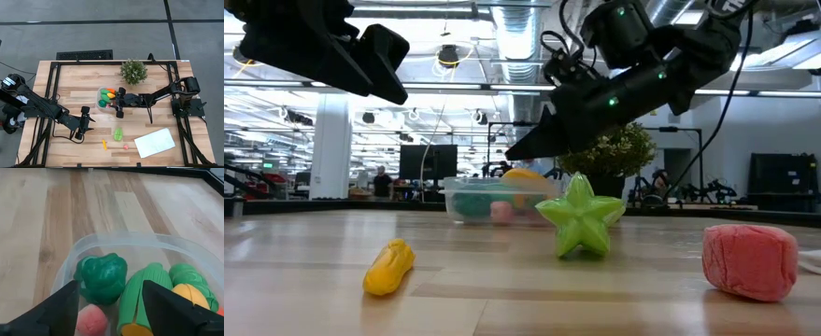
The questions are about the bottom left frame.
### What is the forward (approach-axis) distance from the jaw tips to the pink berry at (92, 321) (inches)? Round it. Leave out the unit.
1

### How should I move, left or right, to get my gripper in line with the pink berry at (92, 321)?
left

